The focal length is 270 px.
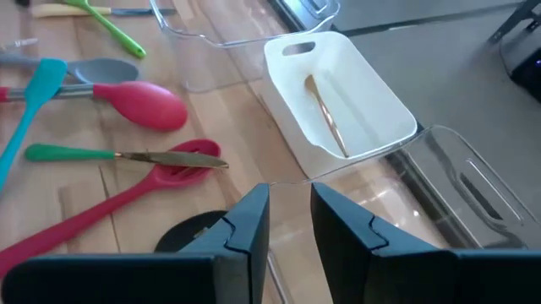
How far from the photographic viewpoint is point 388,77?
188.3 cm

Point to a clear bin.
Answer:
(211, 34)

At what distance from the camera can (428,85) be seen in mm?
1917

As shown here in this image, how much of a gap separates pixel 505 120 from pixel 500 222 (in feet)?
6.819

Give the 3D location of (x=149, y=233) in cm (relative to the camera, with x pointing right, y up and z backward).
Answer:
(-12.8, -8.9, -29.3)

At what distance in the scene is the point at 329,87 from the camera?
45.1 centimetres

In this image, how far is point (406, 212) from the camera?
36.3cm

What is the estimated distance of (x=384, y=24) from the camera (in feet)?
7.265

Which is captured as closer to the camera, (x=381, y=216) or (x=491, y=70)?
(x=381, y=216)

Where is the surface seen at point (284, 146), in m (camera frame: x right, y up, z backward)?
(0.021, 0.005, -0.383)

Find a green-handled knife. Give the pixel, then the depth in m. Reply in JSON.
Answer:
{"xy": [118, 155], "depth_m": 0.321}

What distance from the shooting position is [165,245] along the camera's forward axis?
280mm

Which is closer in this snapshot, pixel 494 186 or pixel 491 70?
pixel 494 186

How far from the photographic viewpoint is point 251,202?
0.284 feet

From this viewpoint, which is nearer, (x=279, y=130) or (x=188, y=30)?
(x=279, y=130)

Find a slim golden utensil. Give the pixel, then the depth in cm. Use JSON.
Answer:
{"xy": [325, 114], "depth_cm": 35.5}

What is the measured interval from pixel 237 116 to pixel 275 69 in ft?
0.282

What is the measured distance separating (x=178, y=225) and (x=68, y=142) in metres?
0.177

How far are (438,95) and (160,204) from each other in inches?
81.50

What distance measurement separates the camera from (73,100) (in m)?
0.360
